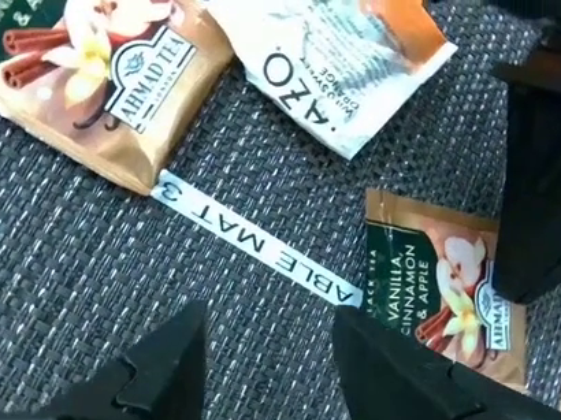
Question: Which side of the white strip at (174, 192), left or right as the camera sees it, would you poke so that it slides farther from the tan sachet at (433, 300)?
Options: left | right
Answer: right

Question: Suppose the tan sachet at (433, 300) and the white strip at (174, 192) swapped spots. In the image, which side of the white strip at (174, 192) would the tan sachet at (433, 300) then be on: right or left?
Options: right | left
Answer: left

